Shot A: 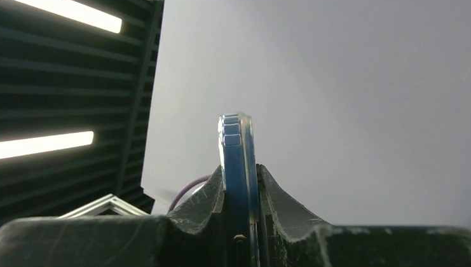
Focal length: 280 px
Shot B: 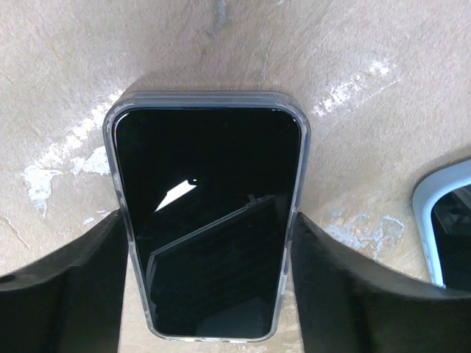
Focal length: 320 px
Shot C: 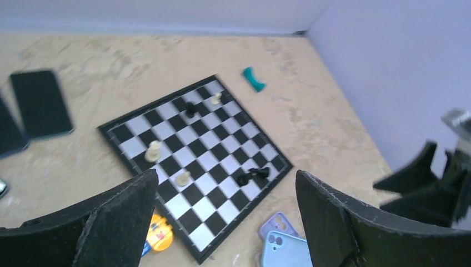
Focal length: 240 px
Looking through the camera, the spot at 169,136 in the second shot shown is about 119 millimeters away.
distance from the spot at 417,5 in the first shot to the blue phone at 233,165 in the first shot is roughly 658 millimeters
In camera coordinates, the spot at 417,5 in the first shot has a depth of 560 millimeters.
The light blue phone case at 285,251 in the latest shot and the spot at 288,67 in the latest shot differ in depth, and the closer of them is the light blue phone case at 285,251 in the latest shot.
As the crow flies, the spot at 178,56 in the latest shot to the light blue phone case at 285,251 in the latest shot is 542 millimeters.
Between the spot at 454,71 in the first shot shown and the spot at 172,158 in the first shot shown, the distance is 813 millimeters.
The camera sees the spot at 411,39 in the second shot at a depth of 113 millimeters.
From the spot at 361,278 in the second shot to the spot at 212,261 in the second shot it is 88 millimeters.
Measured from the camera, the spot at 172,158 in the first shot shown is 954 millimeters away.
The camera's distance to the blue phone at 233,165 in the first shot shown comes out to 105 millimeters.
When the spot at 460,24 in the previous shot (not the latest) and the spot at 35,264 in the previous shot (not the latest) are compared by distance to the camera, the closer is the spot at 35,264 in the previous shot (not the latest).
